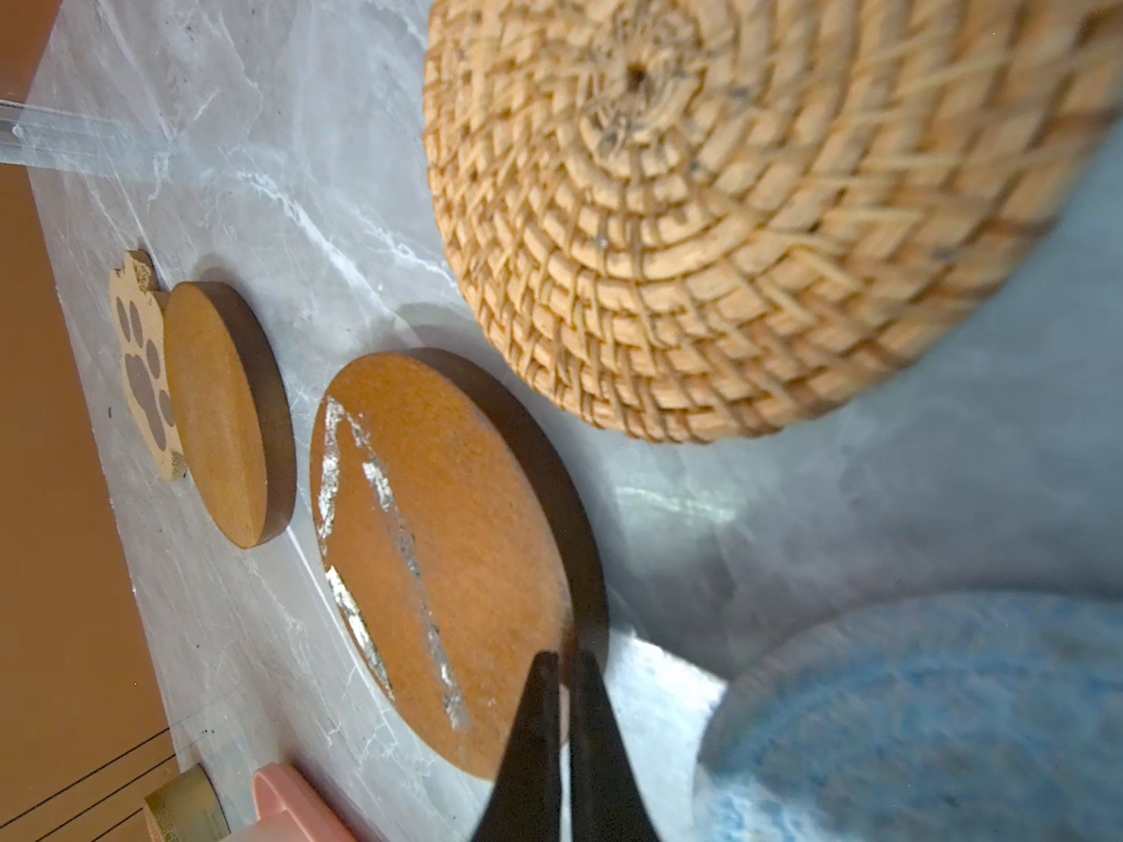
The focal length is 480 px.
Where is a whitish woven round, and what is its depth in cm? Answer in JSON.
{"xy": [740, 184], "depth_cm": 6.7}
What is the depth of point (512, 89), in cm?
8.7
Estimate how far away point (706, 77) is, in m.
0.07
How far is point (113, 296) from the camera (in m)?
0.29
